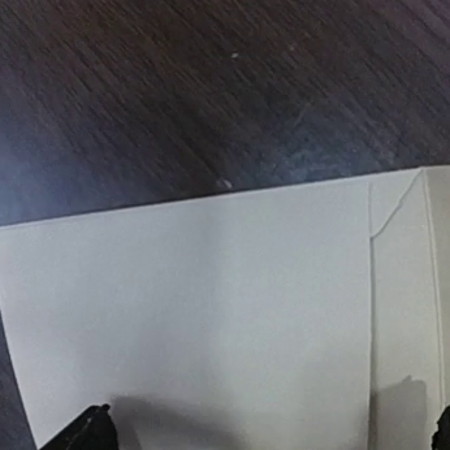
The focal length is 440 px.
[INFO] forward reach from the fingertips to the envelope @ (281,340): 1.6 cm
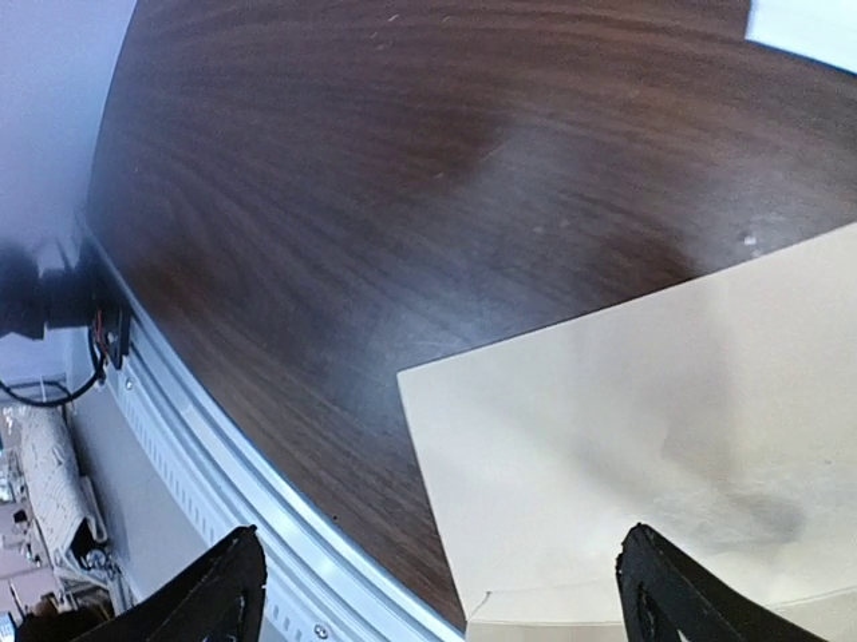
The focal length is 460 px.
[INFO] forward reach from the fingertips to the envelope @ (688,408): 3.2 cm
